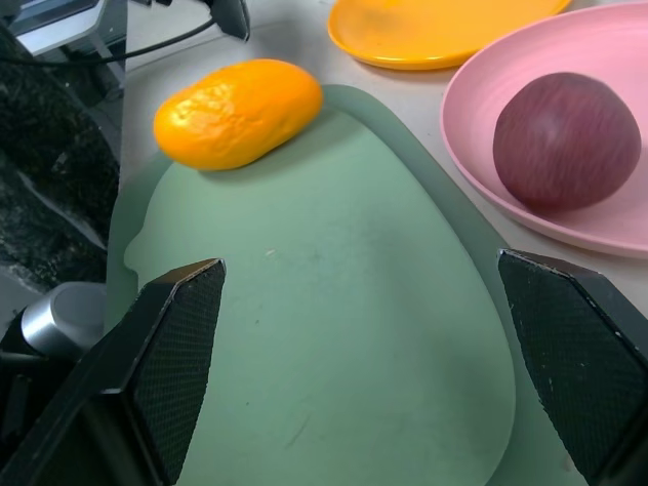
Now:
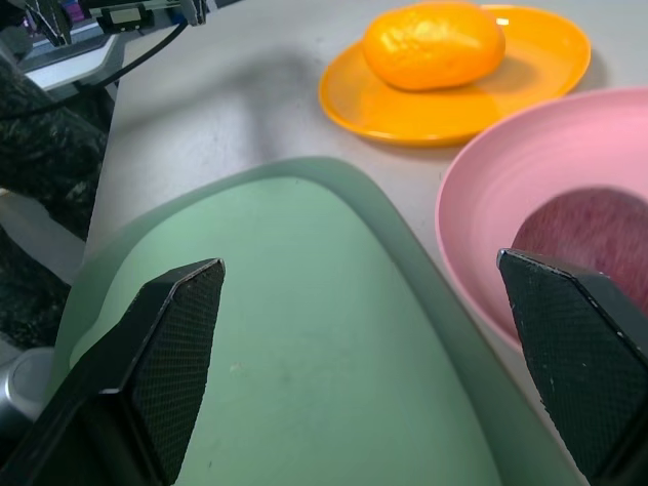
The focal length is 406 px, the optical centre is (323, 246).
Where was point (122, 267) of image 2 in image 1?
[156, 187]
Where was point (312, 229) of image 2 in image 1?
[328, 143]
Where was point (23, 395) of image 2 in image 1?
[65, 320]
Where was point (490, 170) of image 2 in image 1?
[489, 83]
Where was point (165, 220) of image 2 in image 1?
hidden
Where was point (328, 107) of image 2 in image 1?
[336, 39]
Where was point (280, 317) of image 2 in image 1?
[306, 213]
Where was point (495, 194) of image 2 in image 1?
[493, 103]
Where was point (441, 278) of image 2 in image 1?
[446, 174]
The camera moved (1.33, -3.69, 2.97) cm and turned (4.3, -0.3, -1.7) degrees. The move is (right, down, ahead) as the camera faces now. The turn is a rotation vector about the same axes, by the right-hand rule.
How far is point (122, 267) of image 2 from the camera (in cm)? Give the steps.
Match in image 1: (156, 187)
Lens distortion: small
Corrected for the turn = (156, 187) rotated by (-4.3, 0.3, 1.7) degrees = (161, 213)
Parallax in y = 213 − 267 = -54 px
Pixels from centre = 213 − 246 = -33 px
Depth = (focal length × move down − pixels from centre × move ahead) / parallax = (406 × (-3.69) − (-33) × 2.97) / (-54) = (-1498.14 − (-98.01)) / (-54) = -1400.13 / (-54) = 25.9 cm
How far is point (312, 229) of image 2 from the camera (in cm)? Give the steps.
Match in image 1: (328, 143)
Lens distortion: small
Corrected for the turn = (328, 143) rotated by (-4.3, 0.3, 1.7) degrees = (333, 175)
Parallax in y = 175 − 229 = -54 px
Pixels from centre = 175 − 246 = -71 px
Depth = (focal length × move down − pixels from centre × move ahead) / parallax = (406 × (-3.69) − (-71) × 2.97) / (-54) = (-1498.14 − (-210.87)) / (-54) = -1287.27 / (-54) = 23.8 cm
